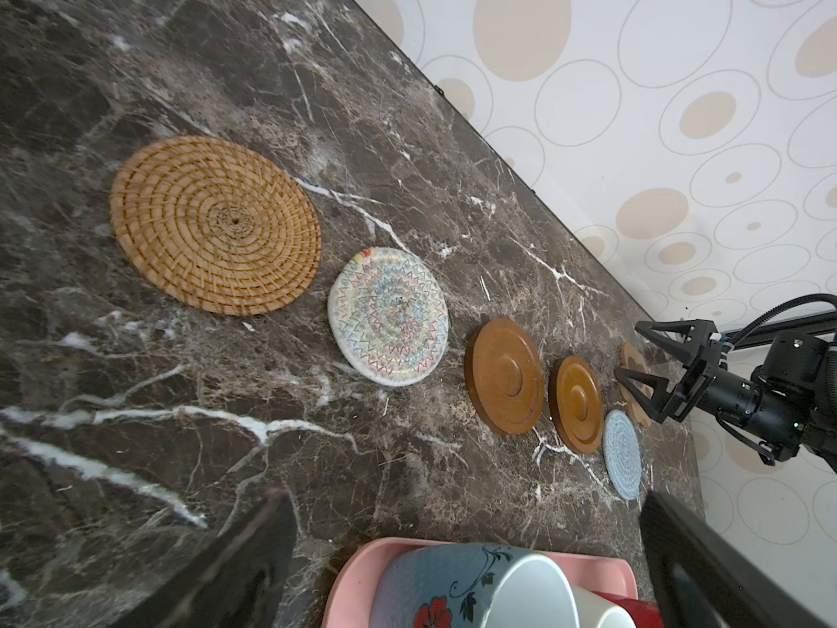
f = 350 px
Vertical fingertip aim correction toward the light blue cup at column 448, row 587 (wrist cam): down
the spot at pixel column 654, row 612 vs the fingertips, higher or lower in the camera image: lower
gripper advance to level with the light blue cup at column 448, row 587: 4 centimetres
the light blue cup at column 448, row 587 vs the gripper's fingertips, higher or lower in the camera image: lower
